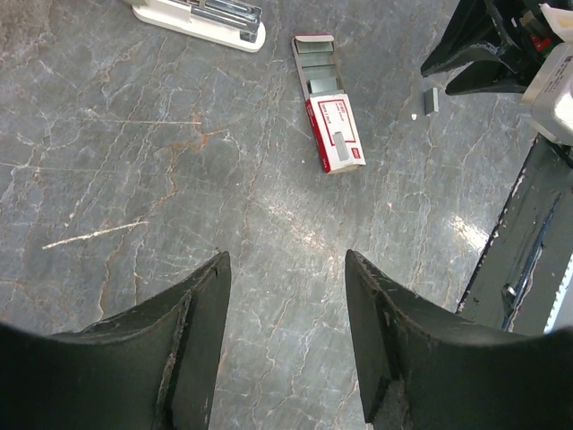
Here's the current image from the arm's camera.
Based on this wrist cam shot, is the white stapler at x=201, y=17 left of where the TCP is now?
Yes.
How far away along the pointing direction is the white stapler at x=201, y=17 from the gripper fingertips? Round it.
8 inches.
